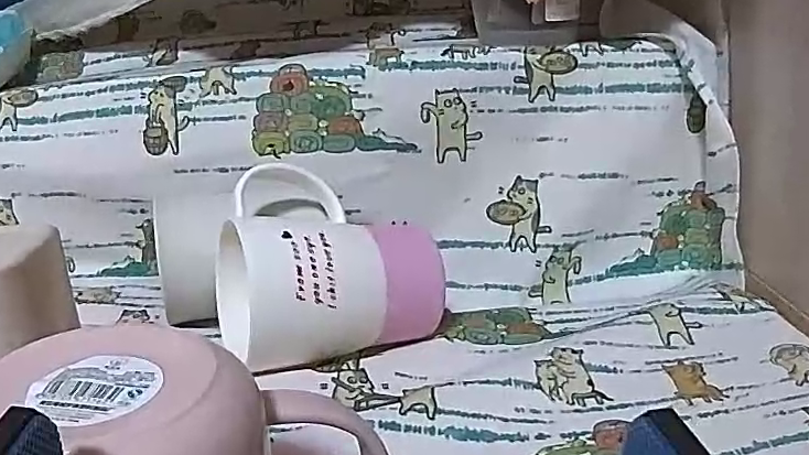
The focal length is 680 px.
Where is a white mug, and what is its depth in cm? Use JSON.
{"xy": [302, 291], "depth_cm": 31.1}
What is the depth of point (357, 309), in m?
0.324
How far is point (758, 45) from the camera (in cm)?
37.1
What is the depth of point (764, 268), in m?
0.386
